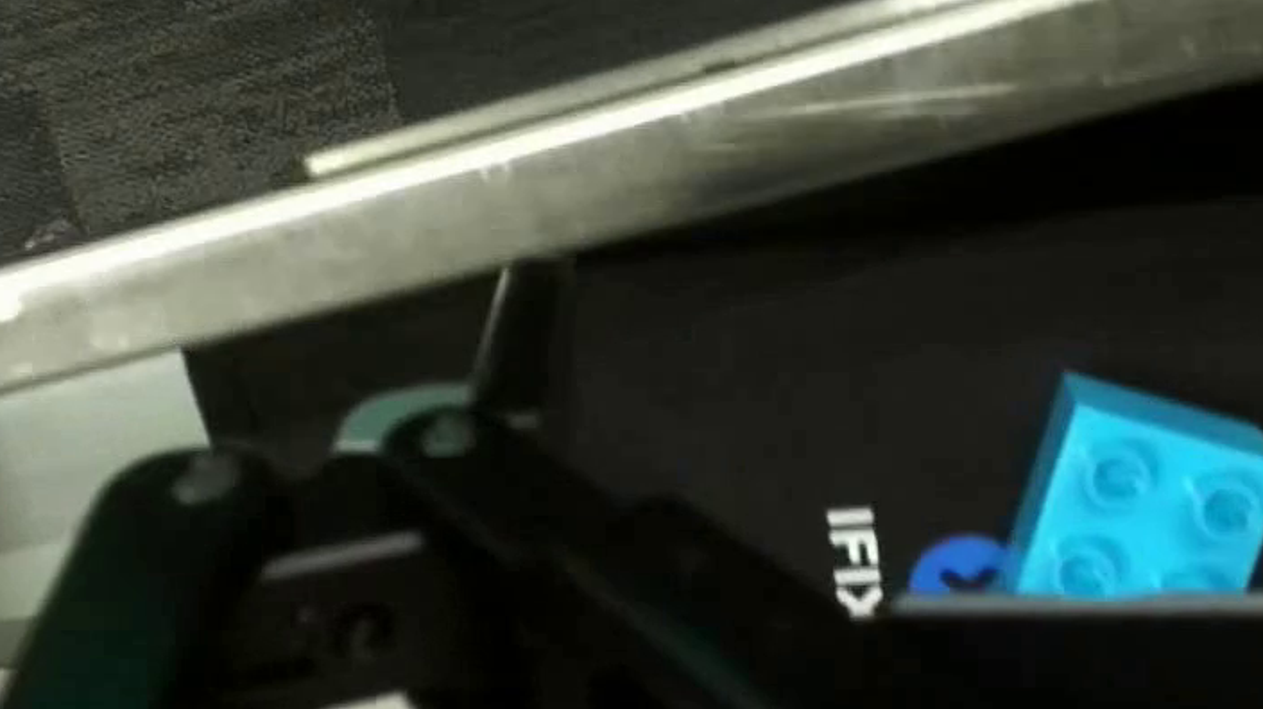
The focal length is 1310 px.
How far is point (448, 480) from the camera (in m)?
0.11
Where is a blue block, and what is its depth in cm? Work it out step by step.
Location: (1158, 482)
Opposite edges: (1031, 478), (1261, 545)
Span in the image = sqrt((1261 - 1031)**2 + (545 - 478)**2) = 240 px
Real span ~ 4.0 cm
Distance = focal length * real span / span in the image = 1310 * 4.0 / 240 = 21.8 cm
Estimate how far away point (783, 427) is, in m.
0.24
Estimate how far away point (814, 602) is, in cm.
8.7
